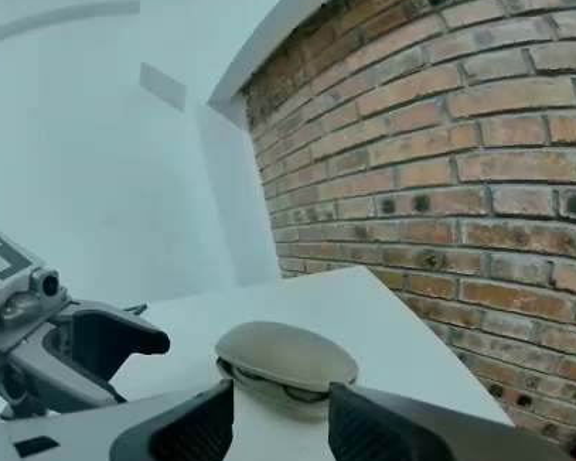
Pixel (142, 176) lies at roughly 70cm from the camera.
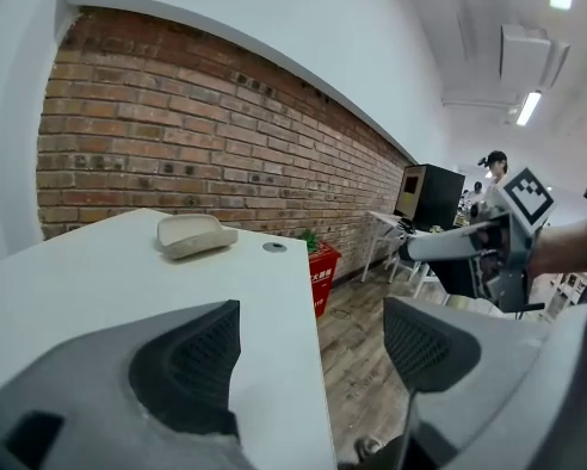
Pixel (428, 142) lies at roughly 189cm from the camera.
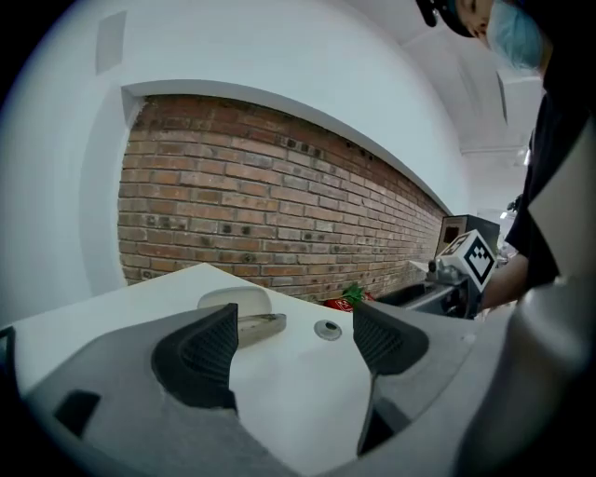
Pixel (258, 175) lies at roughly 55cm from the camera.
